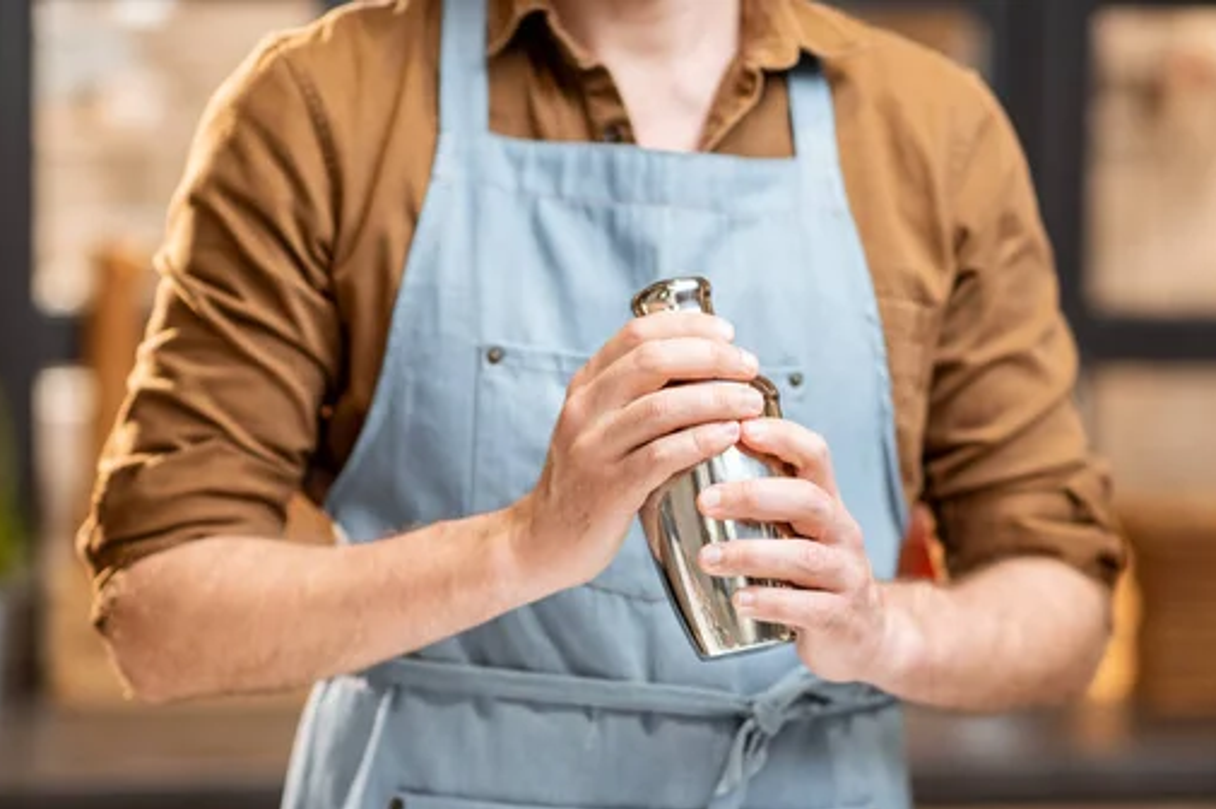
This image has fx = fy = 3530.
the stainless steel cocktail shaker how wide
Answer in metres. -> Approximately 0.07 m.
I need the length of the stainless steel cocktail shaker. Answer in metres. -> Looks like 0.19 m.
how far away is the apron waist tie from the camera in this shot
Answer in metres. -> It's about 2.03 m away.
